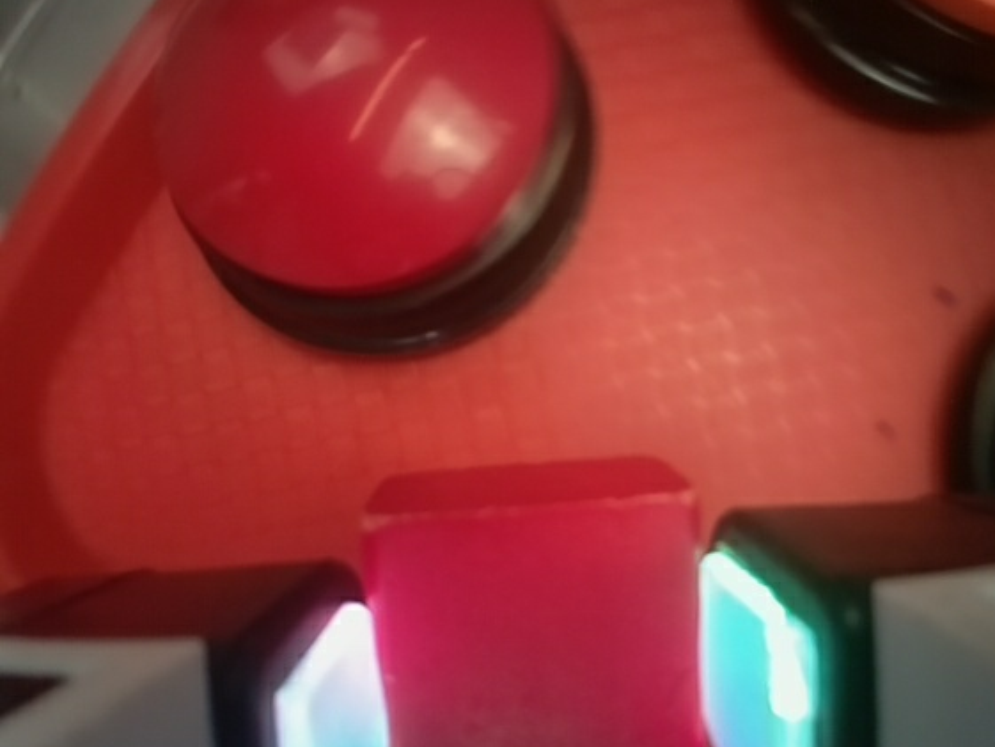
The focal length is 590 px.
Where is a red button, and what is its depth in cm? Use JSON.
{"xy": [357, 117], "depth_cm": 9.3}
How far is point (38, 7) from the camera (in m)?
0.184
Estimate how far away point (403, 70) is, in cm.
9.2
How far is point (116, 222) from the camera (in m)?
0.121
